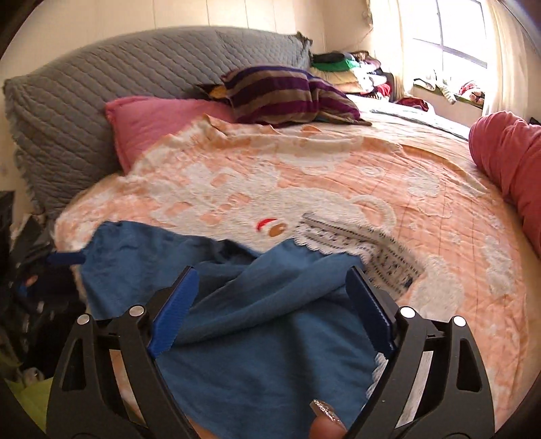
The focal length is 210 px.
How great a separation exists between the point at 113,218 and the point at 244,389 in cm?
42.6

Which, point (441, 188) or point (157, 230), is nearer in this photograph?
point (157, 230)

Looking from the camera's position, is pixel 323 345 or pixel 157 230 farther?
pixel 157 230

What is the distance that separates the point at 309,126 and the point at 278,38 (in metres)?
1.136

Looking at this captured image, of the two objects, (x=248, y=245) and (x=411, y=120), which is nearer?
(x=248, y=245)

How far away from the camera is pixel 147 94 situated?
636 millimetres

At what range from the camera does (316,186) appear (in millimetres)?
419

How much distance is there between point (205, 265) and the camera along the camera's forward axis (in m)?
0.236

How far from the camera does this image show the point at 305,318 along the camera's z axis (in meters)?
0.196

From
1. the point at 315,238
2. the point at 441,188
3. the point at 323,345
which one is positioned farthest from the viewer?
the point at 441,188

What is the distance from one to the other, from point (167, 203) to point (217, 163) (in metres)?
0.190

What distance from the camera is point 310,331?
0.601 ft

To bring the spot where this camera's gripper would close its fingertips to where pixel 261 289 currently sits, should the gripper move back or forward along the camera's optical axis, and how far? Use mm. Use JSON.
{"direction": "forward", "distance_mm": 93}

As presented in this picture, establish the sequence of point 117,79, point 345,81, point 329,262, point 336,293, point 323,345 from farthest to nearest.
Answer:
point 345,81 > point 117,79 > point 329,262 > point 336,293 > point 323,345

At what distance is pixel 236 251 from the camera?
24.9cm

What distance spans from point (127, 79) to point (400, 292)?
1.014m

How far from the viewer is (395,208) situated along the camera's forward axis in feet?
1.133

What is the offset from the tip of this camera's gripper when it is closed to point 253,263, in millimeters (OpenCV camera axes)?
(-20, 18, 103)

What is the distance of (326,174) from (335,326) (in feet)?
1.115

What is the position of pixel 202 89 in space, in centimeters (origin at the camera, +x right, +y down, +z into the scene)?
(-30.8, -57.6, 79.0)

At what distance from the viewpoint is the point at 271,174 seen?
48.1cm

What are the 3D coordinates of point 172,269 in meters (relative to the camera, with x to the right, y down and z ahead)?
(-0.136, 0.075, 0.263)

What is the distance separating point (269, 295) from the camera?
0.703 ft

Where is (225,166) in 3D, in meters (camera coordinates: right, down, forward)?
(-0.118, -0.131, 0.534)

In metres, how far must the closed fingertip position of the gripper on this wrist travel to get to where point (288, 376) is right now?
0.112

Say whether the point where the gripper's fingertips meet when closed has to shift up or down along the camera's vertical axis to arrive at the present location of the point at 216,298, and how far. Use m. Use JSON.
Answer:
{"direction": "down", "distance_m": 0.055}

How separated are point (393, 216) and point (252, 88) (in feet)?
2.097
